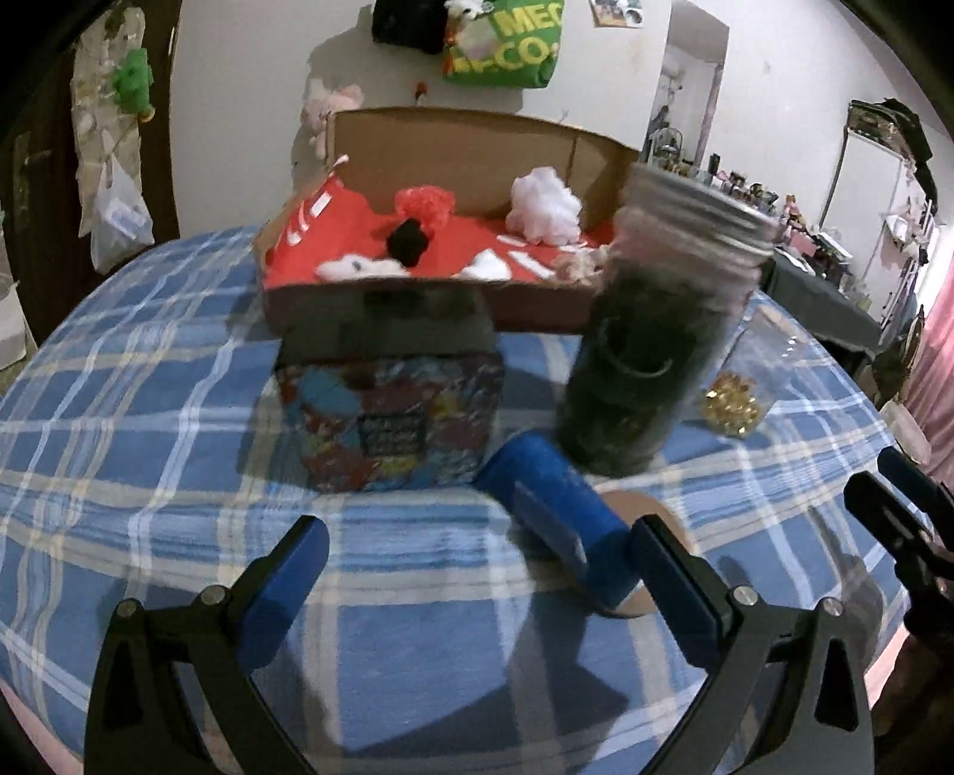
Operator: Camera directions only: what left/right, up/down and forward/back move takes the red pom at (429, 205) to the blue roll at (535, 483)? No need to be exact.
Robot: 3 in to the right, then 8 in down, then 6 in back
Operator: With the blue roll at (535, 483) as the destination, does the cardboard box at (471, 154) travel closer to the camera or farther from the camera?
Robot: Closer
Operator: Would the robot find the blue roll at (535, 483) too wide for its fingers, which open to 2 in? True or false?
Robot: False
